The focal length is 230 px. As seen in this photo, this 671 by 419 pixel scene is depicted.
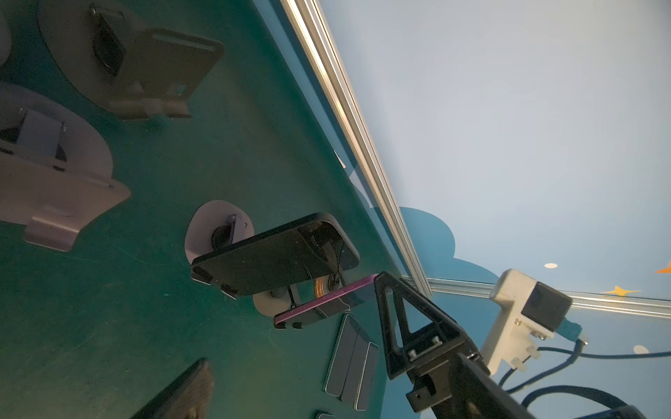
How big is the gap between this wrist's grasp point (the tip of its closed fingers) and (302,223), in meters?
0.10

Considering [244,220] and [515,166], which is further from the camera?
[515,166]

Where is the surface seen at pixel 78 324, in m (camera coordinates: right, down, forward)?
(-0.191, 0.064, 0.177)

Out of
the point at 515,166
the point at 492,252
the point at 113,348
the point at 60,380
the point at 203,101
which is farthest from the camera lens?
the point at 492,252

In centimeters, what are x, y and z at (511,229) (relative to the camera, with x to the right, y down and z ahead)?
(40.5, -0.6, 52.4)

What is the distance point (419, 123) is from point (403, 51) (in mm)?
106

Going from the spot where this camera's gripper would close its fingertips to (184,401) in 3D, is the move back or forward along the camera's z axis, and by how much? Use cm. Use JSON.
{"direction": "back", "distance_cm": 2.3}

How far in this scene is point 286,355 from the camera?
0.36 meters

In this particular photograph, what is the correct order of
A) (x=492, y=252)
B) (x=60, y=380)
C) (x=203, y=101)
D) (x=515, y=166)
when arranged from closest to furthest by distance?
(x=60, y=380)
(x=203, y=101)
(x=515, y=166)
(x=492, y=252)

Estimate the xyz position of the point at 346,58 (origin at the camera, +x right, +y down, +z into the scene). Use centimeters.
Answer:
(2.3, -23.4, 33.8)

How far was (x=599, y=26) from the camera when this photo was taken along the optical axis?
0.24 m

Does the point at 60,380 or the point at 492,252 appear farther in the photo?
the point at 492,252

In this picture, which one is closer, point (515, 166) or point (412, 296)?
point (412, 296)

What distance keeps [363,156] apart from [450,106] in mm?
147

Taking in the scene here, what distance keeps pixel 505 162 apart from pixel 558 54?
0.16 meters

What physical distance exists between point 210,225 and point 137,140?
0.310ft

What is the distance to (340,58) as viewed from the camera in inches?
13.33

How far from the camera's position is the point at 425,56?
31.0cm

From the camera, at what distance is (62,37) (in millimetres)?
171

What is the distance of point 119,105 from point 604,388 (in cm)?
101.7

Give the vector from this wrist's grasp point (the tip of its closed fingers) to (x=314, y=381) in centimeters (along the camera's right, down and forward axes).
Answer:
(-2.9, 20.0, 32.9)

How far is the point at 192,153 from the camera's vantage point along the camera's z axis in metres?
0.25

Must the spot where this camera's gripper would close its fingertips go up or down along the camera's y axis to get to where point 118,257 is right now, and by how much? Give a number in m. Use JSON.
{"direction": "up", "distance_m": 0.032}

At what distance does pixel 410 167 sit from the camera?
1.535ft

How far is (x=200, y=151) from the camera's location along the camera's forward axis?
253mm

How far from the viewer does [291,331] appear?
0.38 metres

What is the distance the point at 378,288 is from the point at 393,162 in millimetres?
329
